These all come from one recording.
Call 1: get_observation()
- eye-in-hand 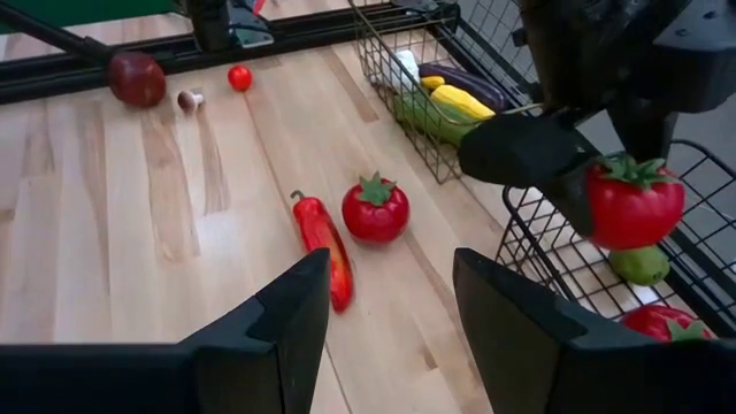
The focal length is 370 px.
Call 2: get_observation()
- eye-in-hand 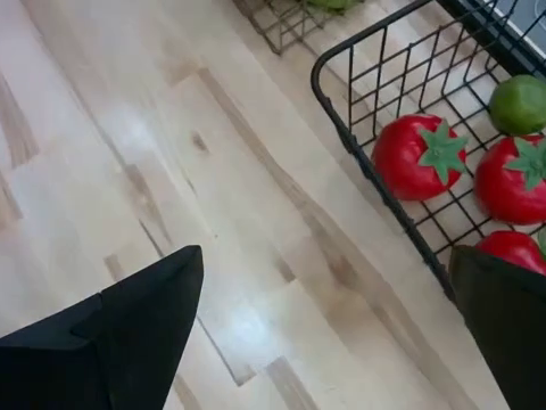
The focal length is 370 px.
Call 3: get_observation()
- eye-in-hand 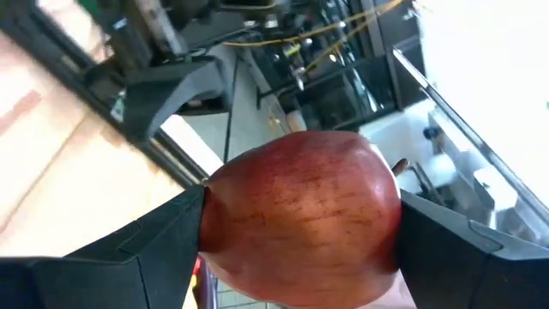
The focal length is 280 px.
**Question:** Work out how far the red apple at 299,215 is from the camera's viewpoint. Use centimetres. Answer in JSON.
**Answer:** {"estimate_cm": 8.5}

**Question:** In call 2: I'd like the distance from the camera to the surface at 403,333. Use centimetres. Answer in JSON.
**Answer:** {"estimate_cm": 29.0}

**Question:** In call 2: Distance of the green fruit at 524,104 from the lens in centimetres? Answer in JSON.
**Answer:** {"estimate_cm": 28.0}

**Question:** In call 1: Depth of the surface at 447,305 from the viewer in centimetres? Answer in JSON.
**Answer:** {"estimate_cm": 37.1}

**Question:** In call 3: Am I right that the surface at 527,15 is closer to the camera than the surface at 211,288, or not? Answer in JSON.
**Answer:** {"estimate": false}

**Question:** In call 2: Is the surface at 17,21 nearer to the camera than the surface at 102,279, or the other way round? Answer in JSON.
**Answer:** {"estimate": "surface at 102,279"}

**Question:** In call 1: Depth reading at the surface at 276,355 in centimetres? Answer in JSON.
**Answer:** {"estimate_cm": 5.8}

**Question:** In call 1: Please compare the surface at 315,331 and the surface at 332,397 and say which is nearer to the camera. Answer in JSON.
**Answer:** {"estimate": "surface at 315,331"}

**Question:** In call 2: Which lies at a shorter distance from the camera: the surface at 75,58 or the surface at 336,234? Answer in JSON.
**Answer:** {"estimate": "surface at 336,234"}

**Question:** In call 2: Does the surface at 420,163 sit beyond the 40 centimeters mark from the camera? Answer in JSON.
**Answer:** {"estimate": false}

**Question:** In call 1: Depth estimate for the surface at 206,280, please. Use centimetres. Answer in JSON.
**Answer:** {"estimate_cm": 37.2}

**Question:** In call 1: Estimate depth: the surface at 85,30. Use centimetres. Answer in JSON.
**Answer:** {"estimate_cm": 61.5}

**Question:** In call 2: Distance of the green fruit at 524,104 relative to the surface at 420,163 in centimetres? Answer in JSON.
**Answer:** {"estimate_cm": 11.5}

